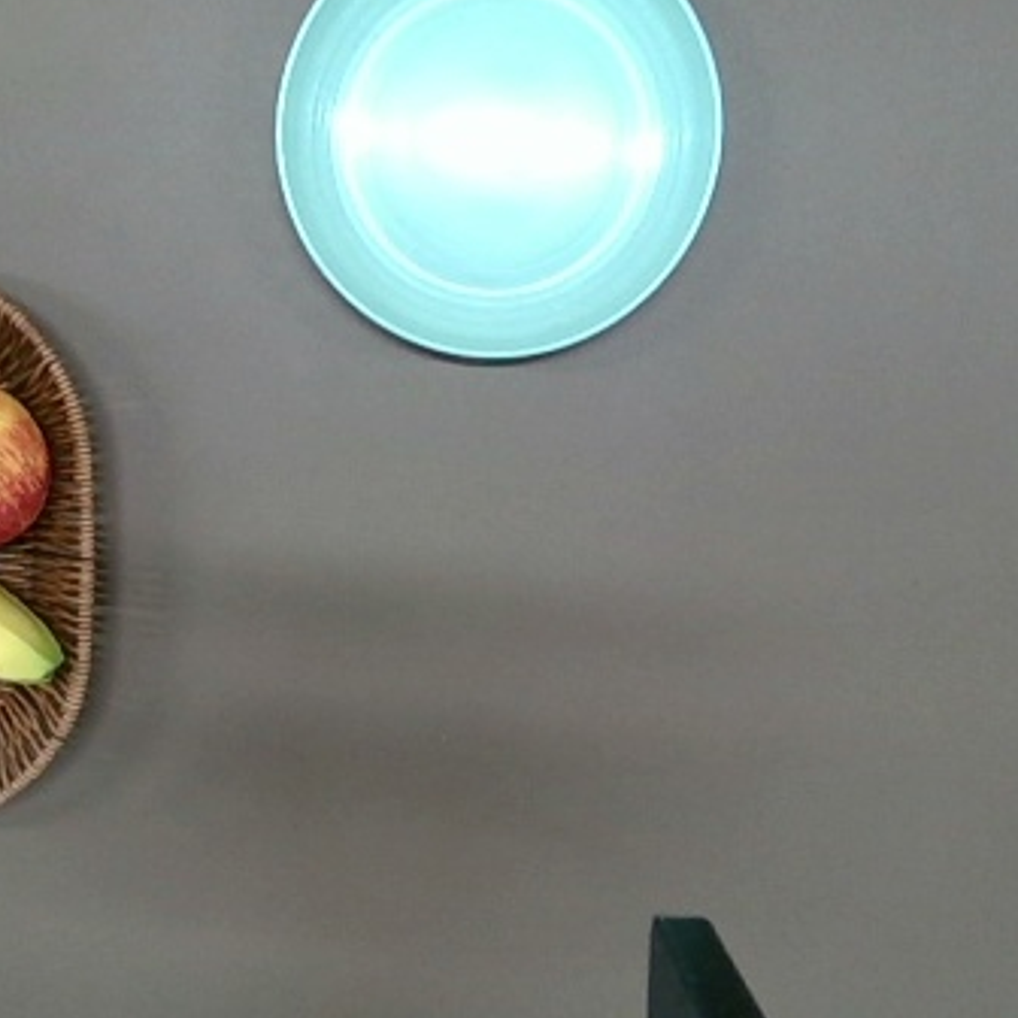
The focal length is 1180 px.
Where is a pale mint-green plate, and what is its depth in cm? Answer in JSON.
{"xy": [501, 83], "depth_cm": 53.5}
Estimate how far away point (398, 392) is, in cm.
56.4
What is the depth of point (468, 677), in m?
0.58
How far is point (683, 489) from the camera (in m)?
0.56
